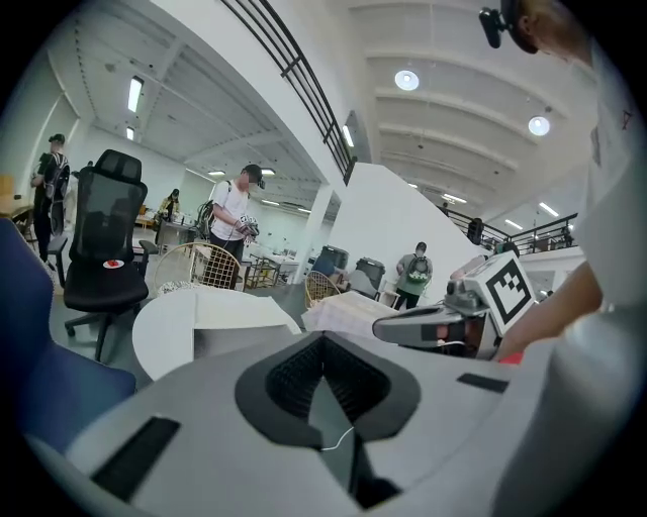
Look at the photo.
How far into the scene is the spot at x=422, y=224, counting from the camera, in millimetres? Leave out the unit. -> 3293
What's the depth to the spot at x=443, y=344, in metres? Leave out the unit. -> 0.130
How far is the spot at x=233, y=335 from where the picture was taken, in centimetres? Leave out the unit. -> 33.2
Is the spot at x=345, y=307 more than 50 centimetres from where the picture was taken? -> Yes.
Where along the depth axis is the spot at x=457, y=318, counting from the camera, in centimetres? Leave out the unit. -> 12.5
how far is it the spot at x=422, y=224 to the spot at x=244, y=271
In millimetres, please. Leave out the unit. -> 3959
